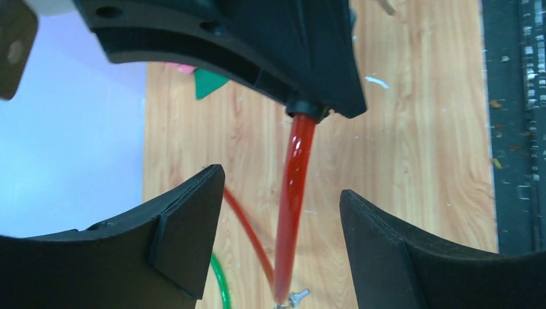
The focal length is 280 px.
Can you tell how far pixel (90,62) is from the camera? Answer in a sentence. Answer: Pixel (90,62) appears at a camera distance of 62.7 centimeters.
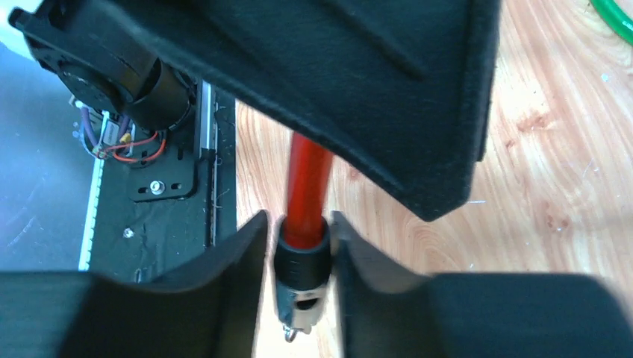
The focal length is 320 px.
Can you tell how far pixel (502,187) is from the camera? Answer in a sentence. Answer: Pixel (502,187) appears at a camera distance of 27.7 centimeters.
